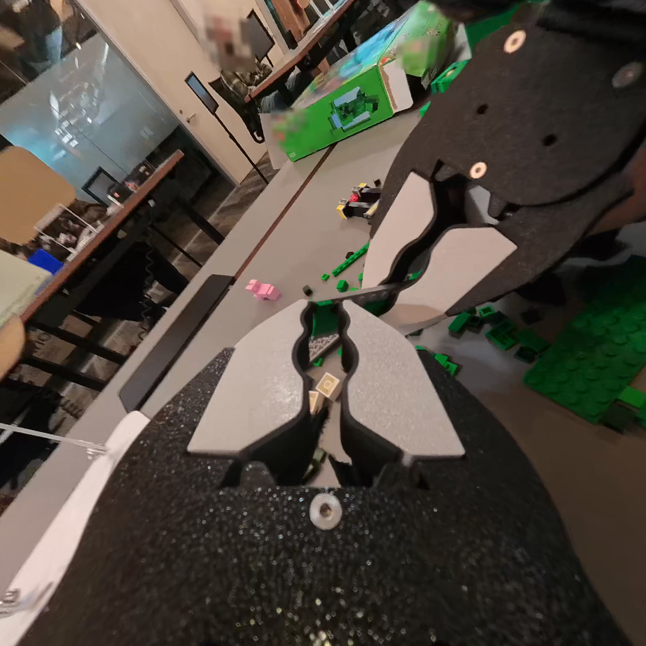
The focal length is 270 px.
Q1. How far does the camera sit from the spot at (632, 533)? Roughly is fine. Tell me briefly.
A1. Estimated at 4 inches.

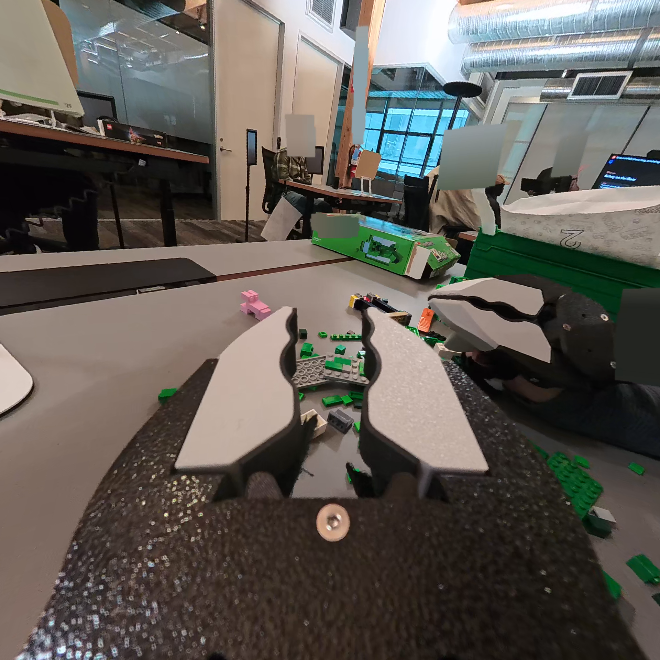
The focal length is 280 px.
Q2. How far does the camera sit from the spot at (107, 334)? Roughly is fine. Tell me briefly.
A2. Estimated at 10 inches.

